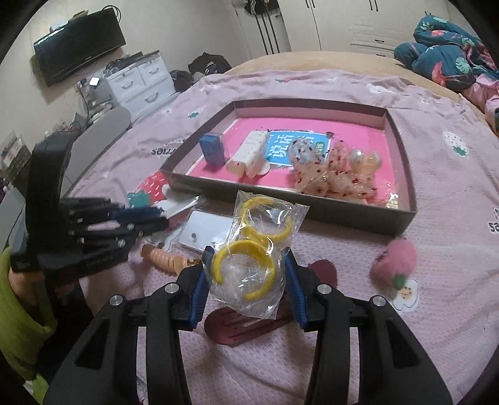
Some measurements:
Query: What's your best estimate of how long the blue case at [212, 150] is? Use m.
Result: 0.055 meters
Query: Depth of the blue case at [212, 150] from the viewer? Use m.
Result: 0.253 meters
